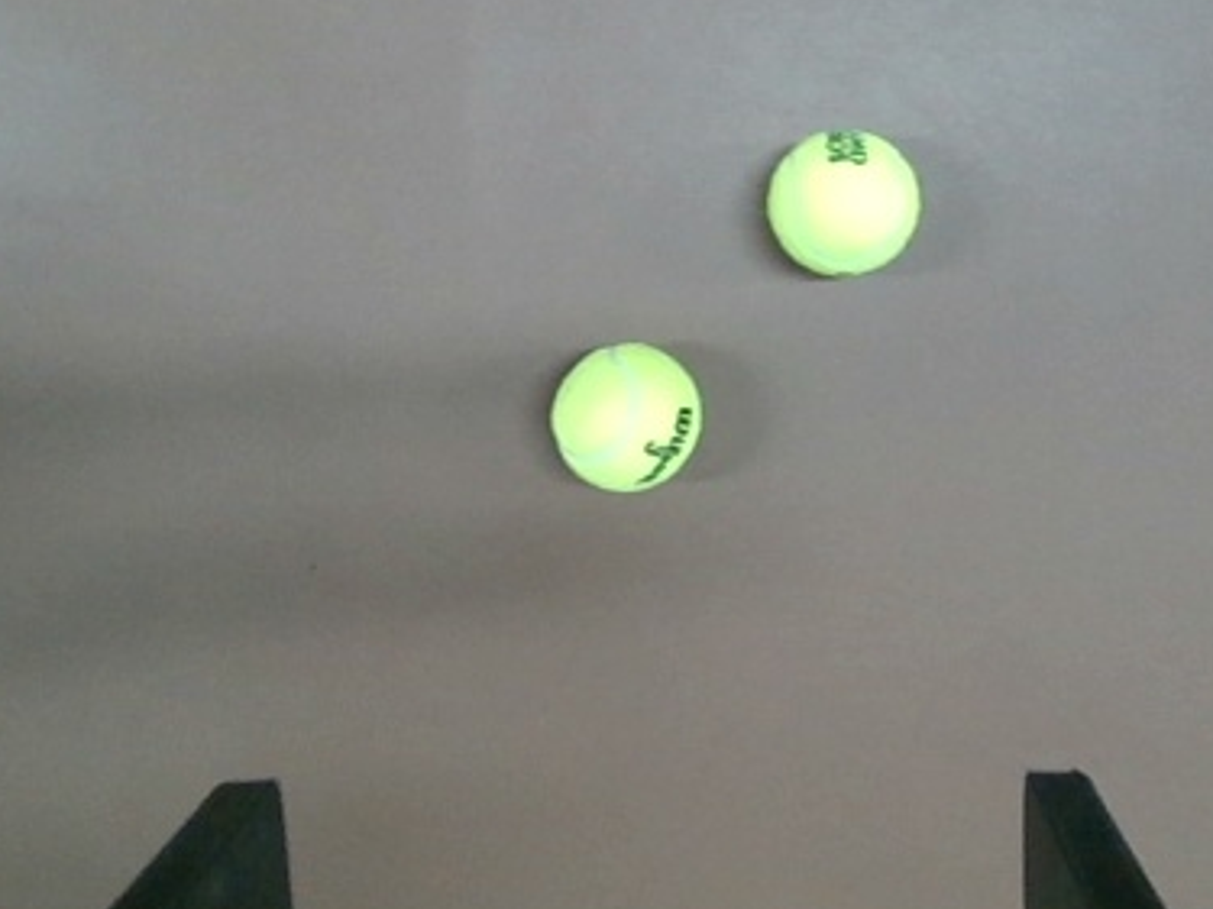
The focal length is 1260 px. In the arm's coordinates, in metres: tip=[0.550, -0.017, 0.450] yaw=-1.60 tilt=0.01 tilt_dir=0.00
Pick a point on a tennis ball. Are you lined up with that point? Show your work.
Tennis ball: at (625, 409)
Where the gripper would land: (708, 364)
Error right in the image ≈ -0.036 m
Error up in the image ≈ -0.011 m
Image right, in the arm's axes = (cos(yaw), sin(yaw)) = (cos(-1.60), sin(-1.60)) = (-0.029, -1.000)
Image up, in the arm's axes = (-sin(yaw), cos(yaw)) = (1.000, -0.029)
Move = error right * image right + error up * image up = -0.036 * (-0.029, -1.000) + (-0.011) * (1.000, -0.029) = (-0.010, 0.036) m
Goal = tip + move = (0.550, -0.017) + (-0.010, 0.036) = (0.540, 0.019) m
Length of the move = sqrt((-0.010)^2 + 0.036^2) = 0.037 m
Lined up (within 0.02 m)? 0.037 >= 0.02, so no
